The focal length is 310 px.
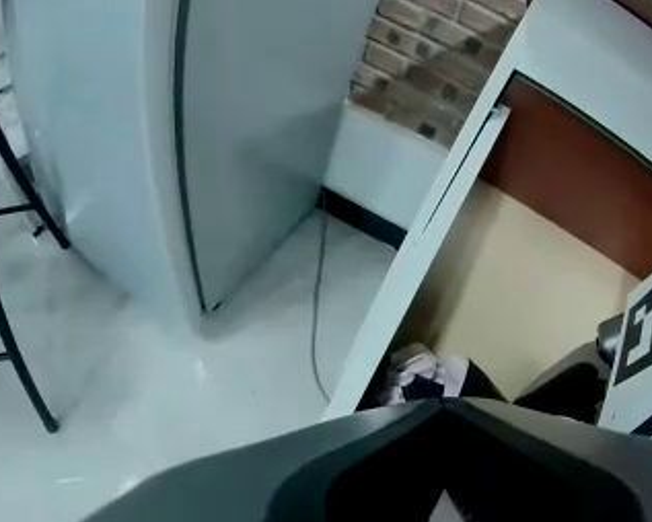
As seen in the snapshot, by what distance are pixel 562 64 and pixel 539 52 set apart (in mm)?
18

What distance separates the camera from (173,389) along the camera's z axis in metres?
0.65

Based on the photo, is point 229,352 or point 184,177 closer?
point 184,177

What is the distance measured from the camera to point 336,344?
0.75m

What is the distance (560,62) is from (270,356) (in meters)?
0.71

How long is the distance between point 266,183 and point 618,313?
2.104ft

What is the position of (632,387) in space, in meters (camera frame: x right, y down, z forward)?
(0.097, 0.045, 0.066)

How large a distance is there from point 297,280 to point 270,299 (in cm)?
8.8

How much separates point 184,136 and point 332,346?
21.08 inches

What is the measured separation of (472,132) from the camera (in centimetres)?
21.0

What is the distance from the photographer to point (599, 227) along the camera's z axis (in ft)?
0.77

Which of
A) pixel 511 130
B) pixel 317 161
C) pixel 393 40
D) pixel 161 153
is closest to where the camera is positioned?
pixel 511 130

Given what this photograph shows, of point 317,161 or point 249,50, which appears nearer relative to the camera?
point 249,50

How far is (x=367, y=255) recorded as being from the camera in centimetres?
92.1

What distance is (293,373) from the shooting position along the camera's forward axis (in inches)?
27.18

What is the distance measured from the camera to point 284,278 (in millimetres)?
825

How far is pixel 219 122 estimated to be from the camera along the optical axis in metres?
0.43

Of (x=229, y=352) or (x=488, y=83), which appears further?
(x=229, y=352)

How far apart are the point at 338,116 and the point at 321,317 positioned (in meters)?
0.52

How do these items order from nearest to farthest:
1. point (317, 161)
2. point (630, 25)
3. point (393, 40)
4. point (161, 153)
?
point (630, 25), point (161, 153), point (393, 40), point (317, 161)

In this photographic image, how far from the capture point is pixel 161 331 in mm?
692

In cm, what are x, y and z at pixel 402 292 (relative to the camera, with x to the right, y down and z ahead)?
(4.1, 1.8, 17.0)

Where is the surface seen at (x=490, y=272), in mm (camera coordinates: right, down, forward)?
(151, 11, 262)
